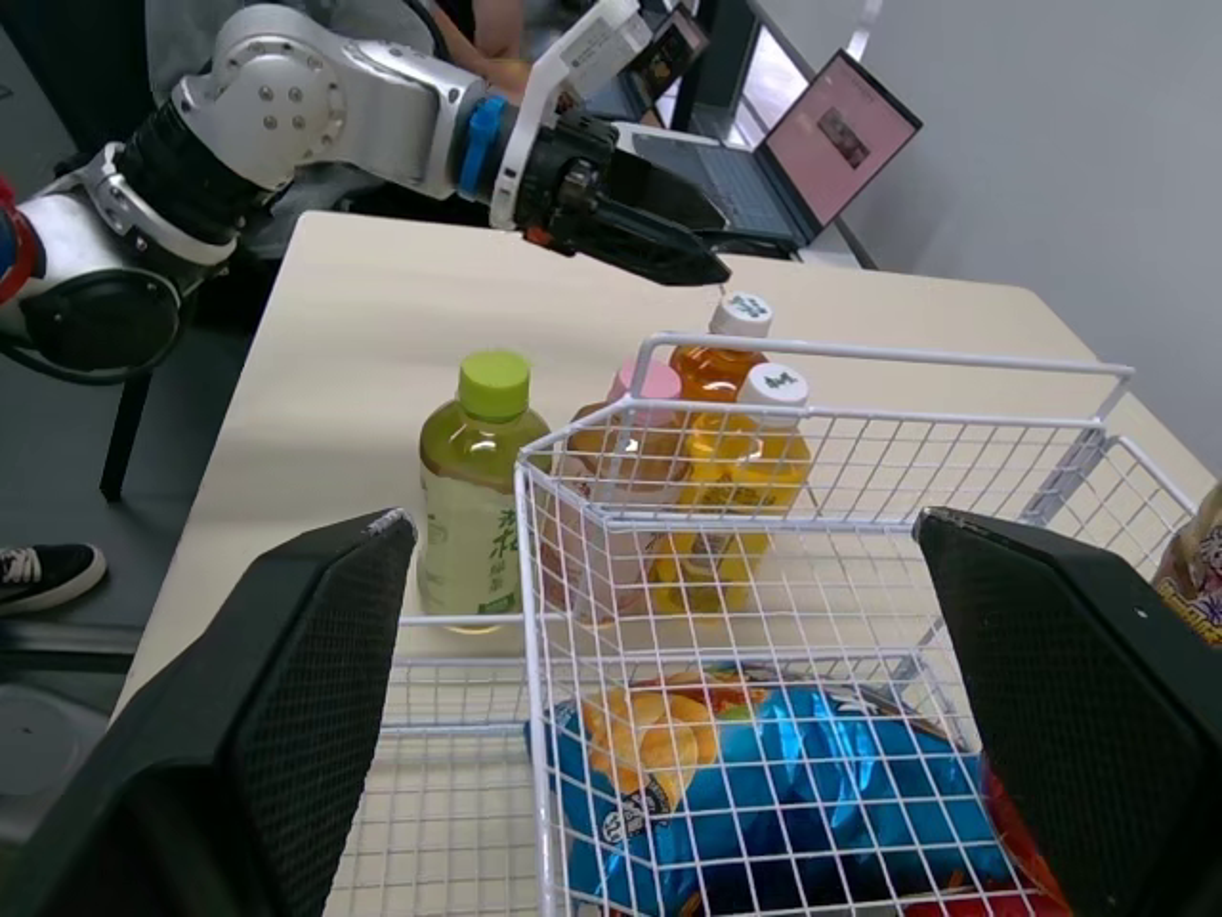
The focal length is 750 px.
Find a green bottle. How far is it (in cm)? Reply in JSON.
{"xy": [472, 438], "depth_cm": 31.1}
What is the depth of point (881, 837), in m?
0.253
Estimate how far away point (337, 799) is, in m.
0.074
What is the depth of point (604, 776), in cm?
25.4
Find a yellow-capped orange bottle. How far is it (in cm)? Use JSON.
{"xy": [711, 371], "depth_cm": 38.5}
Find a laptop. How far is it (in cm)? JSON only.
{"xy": [783, 190], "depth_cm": 115.7}
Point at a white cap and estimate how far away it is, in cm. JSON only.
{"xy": [745, 316], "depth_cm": 36.4}
